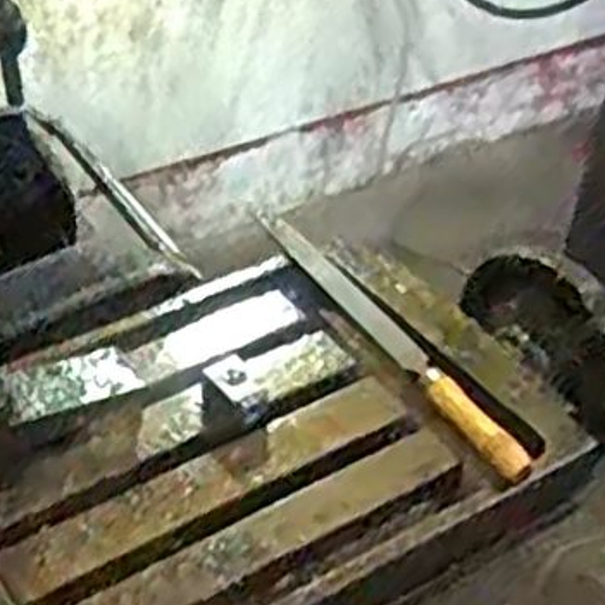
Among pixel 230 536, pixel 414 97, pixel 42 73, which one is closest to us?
pixel 230 536

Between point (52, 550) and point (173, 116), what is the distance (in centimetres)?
153.4

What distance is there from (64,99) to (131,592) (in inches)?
54.69

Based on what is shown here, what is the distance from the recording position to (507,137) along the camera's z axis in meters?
2.712

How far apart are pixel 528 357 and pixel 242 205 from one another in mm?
1518

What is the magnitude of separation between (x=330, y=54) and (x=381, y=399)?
1656 millimetres

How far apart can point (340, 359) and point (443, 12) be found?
178.4 centimetres

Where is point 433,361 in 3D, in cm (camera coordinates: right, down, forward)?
(7.9, 3.6, 67.7)

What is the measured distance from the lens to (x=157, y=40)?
192.7cm

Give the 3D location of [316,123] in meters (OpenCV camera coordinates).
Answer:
(0.027, -0.369, 2.315)

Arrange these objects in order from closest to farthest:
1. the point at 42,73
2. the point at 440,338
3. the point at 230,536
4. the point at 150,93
the point at 230,536 → the point at 440,338 → the point at 42,73 → the point at 150,93

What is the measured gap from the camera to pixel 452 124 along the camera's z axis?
2.562 m

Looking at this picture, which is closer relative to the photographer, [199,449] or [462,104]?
[199,449]

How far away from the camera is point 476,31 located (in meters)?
2.421

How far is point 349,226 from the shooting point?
2471 millimetres

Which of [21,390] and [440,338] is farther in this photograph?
[440,338]

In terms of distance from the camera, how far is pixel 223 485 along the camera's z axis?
60.5 cm

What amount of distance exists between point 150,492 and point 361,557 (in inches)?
4.64

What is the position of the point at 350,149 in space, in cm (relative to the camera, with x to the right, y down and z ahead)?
(10.1, -32.6, 239.4)

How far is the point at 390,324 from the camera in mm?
712

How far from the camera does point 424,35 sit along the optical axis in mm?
2343

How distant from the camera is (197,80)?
2020 millimetres
